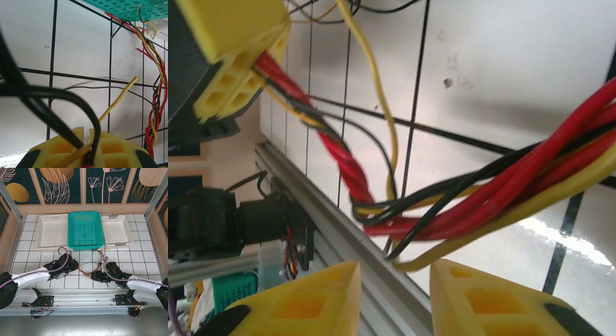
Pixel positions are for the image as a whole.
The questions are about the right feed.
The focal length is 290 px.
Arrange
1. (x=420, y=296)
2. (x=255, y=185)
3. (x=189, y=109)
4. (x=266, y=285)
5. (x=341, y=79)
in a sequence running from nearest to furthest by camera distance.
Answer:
(x=189, y=109) < (x=420, y=296) < (x=341, y=79) < (x=266, y=285) < (x=255, y=185)

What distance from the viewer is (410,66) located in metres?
0.177

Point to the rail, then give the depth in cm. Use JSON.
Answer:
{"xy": [330, 238], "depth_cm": 30.0}

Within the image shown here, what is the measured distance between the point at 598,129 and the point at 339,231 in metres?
0.242

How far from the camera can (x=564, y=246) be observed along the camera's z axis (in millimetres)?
108

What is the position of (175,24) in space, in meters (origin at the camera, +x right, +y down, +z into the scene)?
(-0.081, -0.054, 0.107)

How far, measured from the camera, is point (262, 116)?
1.883 feet

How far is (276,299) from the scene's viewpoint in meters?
0.067

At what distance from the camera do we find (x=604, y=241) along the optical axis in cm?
9.7

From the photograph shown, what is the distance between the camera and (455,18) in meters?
0.145

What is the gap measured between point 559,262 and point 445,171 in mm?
68

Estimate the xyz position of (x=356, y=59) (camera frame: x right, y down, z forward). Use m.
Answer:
(-0.029, -0.088, 0.235)

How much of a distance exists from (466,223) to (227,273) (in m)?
0.757

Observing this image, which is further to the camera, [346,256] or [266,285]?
[266,285]

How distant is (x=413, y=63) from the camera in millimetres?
174

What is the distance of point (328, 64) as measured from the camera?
283 mm

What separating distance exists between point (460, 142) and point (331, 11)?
0.659ft
